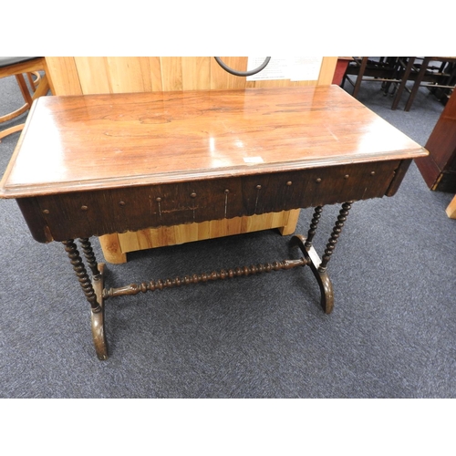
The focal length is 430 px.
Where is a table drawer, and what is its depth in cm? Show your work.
Location: (201, 199)
Edge pixels: (25, 218), (395, 174)
Size in pixels = sqrt((395 - 25)^2 + (218 - 174)^2) = 373 px
Real size ≈ 93.5 cm
Depth = focal length * real size / size in pixels = 430 * 93.5 / 373 = 107.8 cm
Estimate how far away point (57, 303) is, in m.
1.515
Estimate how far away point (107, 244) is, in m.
1.597
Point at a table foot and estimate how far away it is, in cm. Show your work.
Location: (99, 316)
Edge pixels: (98, 263), (100, 359)
Size in pixels = sqrt((100 - 98)^2 + (359 - 263)^2) = 96 px
Real size ≈ 30.7 cm
Depth = focal length * real size / size in pixels = 430 * 30.7 / 96 = 137.5 cm
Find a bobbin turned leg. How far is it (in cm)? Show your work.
Location: (90, 291)
Edge pixels: (80, 240), (106, 357)
Size in pixels = sqrt((106 - 80)^2 + (357 - 240)^2) = 120 px
Real size ≈ 38.1 cm
Depth = focal length * real size / size in pixels = 430 * 38.1 / 120 = 136.5 cm
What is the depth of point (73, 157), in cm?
103.4
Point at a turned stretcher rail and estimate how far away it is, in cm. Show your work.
Location: (203, 278)
Edge pixels: (103, 293), (307, 262)
Size in pixels = sqrt((307 - 103)^2 + (293 - 262)^2) = 206 px
Real size ≈ 71.3 cm
Depth = focal length * real size / size in pixels = 430 * 71.3 / 206 = 148.8 cm
